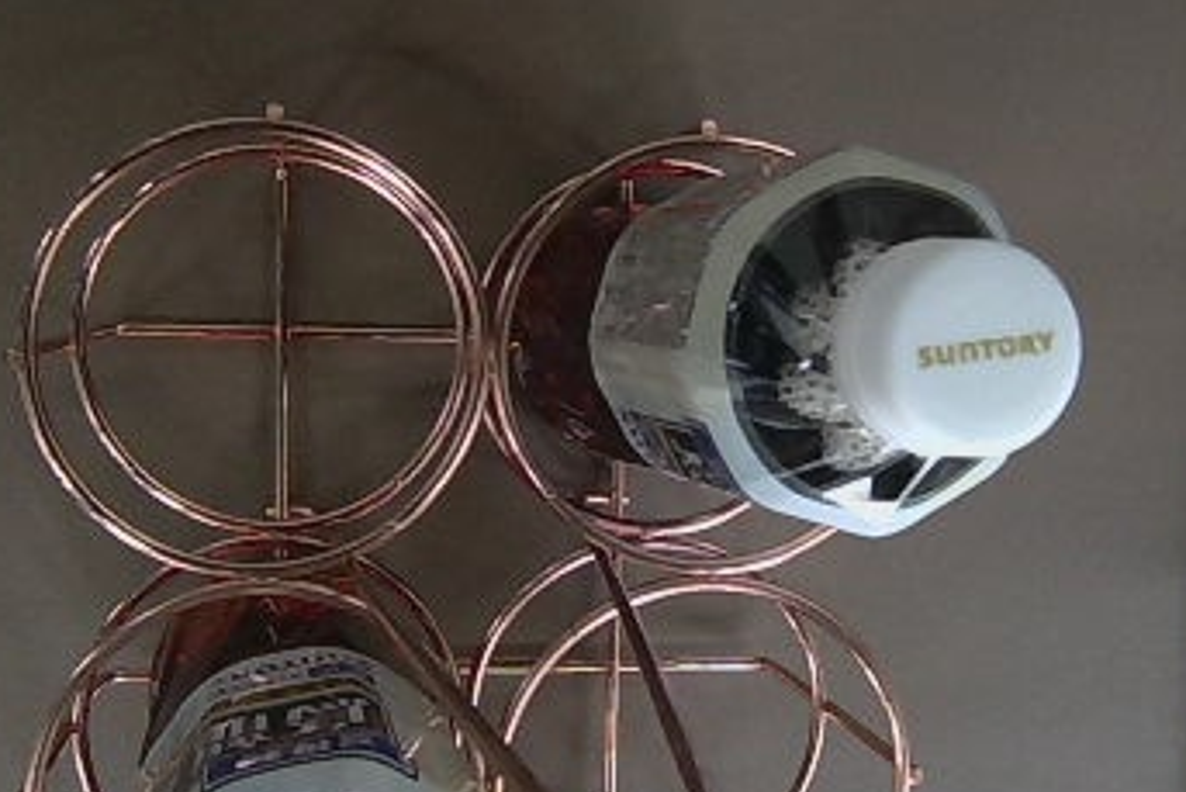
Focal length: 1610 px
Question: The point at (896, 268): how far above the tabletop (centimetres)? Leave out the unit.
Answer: 20.9

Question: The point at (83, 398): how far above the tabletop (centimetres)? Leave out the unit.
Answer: 0.0

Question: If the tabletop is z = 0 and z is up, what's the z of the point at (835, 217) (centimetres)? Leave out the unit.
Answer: 18.8

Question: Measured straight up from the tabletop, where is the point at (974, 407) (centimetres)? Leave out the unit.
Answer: 21.4

